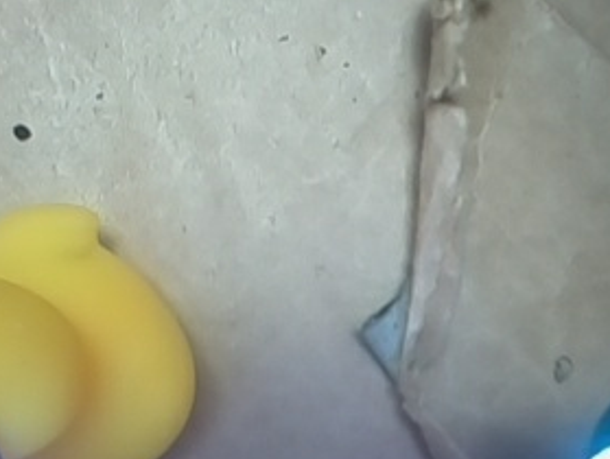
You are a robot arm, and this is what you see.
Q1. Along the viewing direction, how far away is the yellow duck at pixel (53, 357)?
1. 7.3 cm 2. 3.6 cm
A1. 1

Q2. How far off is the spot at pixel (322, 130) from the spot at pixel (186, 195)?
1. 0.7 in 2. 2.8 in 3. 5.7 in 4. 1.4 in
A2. 1

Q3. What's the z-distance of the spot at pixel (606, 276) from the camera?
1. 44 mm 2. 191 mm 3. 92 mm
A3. 3

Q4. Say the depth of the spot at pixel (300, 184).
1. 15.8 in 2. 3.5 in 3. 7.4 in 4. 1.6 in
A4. 2

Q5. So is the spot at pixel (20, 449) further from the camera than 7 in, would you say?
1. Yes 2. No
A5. 2

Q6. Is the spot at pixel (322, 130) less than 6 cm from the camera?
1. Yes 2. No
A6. 2

